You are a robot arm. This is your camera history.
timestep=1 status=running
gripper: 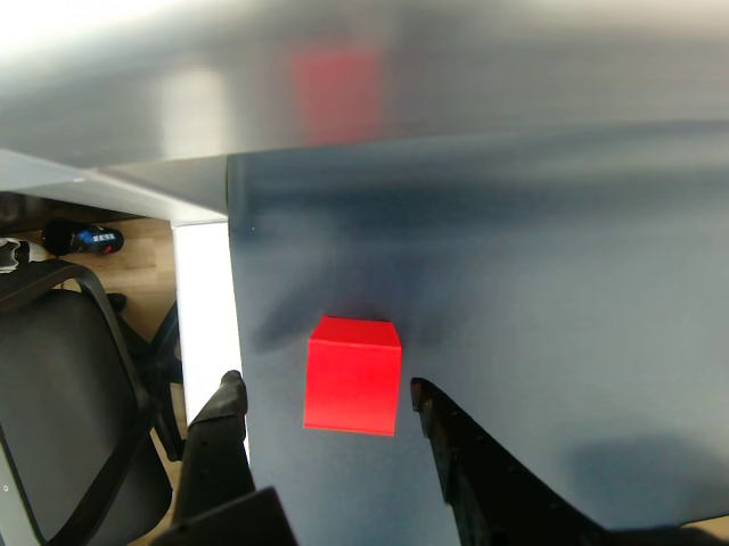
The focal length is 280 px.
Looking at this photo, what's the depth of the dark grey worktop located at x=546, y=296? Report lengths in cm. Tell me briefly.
Around 15.3 cm.
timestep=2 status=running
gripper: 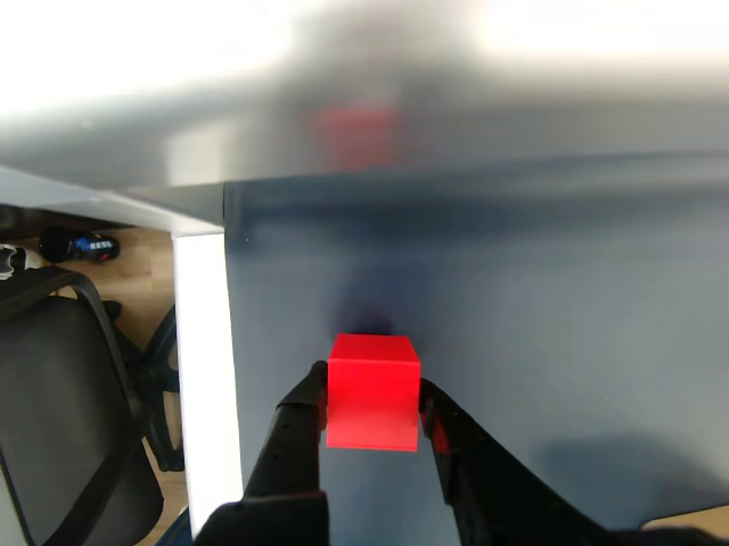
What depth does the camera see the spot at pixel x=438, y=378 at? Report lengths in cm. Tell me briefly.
Maybe 16.9 cm.
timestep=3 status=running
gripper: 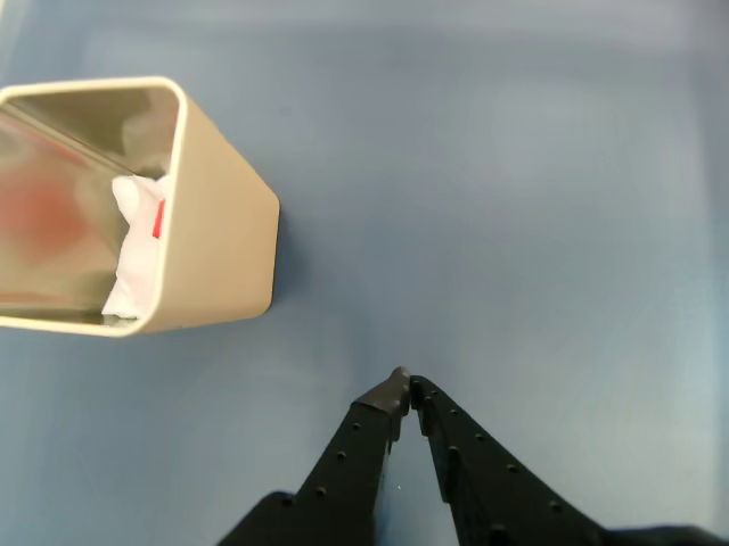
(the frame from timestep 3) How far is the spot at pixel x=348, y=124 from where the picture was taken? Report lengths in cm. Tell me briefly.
Roughly 21.8 cm.
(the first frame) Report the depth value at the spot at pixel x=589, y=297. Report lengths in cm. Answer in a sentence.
The camera is 15.2 cm from the spot at pixel x=589, y=297.
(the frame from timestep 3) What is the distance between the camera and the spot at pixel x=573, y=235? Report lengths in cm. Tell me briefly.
About 20.0 cm.
